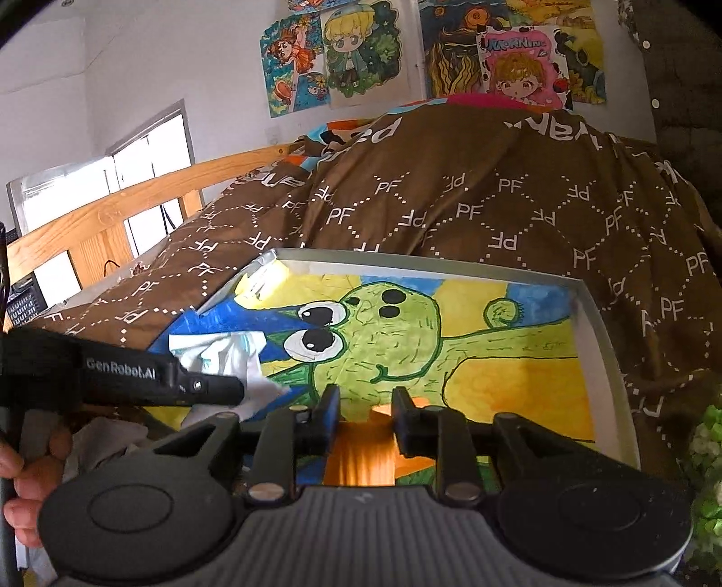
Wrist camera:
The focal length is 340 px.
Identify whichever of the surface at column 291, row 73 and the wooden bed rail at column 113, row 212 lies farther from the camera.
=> surface at column 291, row 73
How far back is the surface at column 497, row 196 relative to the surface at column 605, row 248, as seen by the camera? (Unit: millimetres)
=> 88
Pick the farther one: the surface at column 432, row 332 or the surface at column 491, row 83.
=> surface at column 491, row 83
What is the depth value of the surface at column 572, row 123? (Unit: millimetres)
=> 412
